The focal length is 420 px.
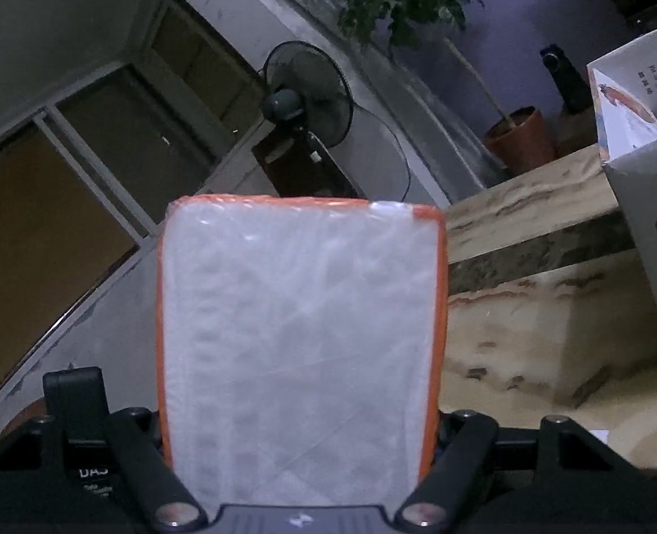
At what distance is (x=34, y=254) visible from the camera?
216.3 cm

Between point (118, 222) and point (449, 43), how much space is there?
223.8 cm

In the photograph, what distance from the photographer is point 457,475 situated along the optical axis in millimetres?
67

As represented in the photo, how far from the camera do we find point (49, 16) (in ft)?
5.997

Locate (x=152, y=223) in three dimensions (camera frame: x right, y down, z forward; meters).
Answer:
(-1.176, -0.303, 2.642)

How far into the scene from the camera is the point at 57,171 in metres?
2.342

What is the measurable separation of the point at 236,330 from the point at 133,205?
9.335ft

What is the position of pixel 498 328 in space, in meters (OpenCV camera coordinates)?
(0.229, 0.079, 0.527)

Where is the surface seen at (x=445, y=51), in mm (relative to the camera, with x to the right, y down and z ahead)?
(506, -920, 1578)

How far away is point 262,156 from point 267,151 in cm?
4.0

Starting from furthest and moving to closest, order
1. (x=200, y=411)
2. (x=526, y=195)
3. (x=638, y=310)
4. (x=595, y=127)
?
(x=595, y=127) > (x=526, y=195) > (x=638, y=310) > (x=200, y=411)

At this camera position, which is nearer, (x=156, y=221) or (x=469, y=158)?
(x=469, y=158)

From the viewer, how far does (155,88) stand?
9.453 feet

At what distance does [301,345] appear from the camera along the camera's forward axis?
91 mm

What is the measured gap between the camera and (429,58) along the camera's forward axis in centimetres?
163.9

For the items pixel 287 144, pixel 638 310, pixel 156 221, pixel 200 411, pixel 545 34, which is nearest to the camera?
pixel 200 411

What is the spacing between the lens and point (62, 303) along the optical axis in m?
2.198

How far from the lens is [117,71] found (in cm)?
274.2

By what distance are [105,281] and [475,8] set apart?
2.488m

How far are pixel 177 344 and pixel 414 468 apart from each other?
61mm

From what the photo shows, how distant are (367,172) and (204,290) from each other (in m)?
1.643

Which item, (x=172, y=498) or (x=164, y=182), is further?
(x=164, y=182)

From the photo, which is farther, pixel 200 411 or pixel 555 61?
pixel 555 61
